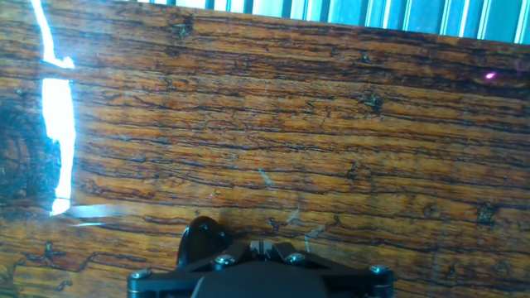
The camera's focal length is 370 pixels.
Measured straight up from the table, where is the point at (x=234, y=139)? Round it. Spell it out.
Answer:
Zero centimetres.
